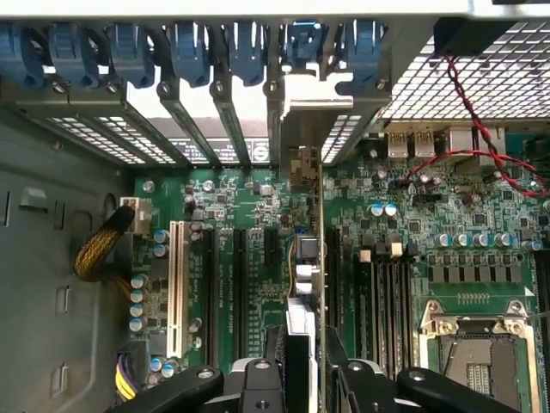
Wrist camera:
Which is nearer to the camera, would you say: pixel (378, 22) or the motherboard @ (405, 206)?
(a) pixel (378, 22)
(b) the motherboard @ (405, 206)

a

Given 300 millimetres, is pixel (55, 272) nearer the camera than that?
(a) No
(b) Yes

b

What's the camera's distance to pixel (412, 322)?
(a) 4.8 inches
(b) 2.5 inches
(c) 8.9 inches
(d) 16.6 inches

c

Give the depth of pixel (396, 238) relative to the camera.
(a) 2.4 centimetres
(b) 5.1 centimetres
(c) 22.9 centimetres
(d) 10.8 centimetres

c

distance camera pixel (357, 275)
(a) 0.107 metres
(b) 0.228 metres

b

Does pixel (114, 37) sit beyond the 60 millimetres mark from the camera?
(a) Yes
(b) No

a

